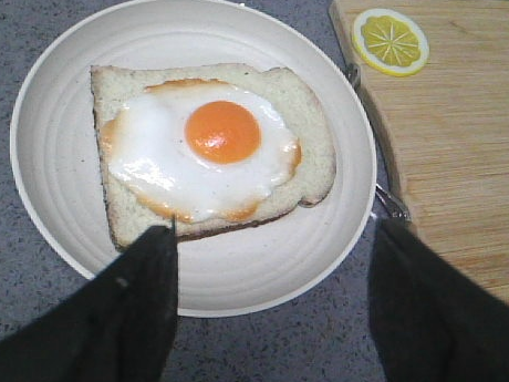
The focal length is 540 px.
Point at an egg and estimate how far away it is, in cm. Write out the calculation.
Position in the image: (200, 148)
Opposite edges: (144, 91), (257, 205)
Size in pixels = sqrt((257 - 144)^2 + (205 - 91)^2) = 161 px
Physical size ≈ 8.9 cm
Depth = focal length * physical size / size in pixels = 540 * 8.9 / 161 = 29.9 cm
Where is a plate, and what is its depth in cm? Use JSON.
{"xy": [247, 270], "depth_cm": 28.7}
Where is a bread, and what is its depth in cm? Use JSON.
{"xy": [114, 85], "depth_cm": 30.3}
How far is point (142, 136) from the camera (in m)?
0.286
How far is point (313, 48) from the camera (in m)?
0.348
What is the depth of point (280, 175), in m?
0.303
